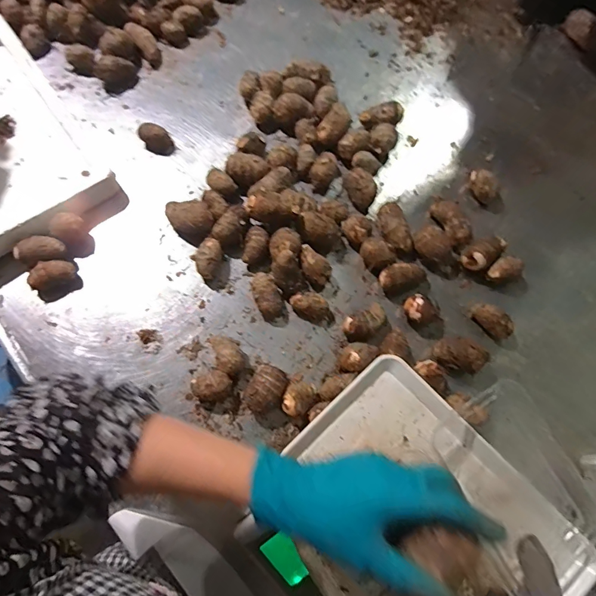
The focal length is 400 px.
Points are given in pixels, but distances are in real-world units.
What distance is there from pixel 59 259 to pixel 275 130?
420mm

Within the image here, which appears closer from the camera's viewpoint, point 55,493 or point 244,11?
point 55,493

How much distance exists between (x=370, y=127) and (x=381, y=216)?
17.2cm

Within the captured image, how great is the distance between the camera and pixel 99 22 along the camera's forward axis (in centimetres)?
73.3

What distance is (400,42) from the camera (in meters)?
0.808

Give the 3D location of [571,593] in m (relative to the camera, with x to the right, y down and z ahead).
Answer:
(0.266, 0.293, 0.406)

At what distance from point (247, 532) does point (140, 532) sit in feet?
0.443

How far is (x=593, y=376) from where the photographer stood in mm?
621

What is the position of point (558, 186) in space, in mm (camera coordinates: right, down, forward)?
(421, -179, 718)

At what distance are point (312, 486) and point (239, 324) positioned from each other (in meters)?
0.330

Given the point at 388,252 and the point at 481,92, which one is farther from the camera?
the point at 481,92

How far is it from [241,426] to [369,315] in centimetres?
24.1

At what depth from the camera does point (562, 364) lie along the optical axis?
0.626 metres

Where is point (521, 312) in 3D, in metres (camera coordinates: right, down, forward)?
(0.333, 0.025, 0.644)

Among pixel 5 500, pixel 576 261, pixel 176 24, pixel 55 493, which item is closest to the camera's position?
pixel 5 500

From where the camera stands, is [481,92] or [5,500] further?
[481,92]

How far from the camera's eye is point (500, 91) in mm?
783

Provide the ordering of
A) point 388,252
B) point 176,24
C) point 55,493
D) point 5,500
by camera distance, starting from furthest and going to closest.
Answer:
point 176,24 → point 388,252 → point 55,493 → point 5,500

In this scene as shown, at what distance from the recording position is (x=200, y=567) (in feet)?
1.539

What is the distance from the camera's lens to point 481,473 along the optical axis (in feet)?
1.465

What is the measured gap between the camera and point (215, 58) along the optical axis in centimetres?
77.3

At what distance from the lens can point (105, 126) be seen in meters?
0.700

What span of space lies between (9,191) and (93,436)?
512 millimetres
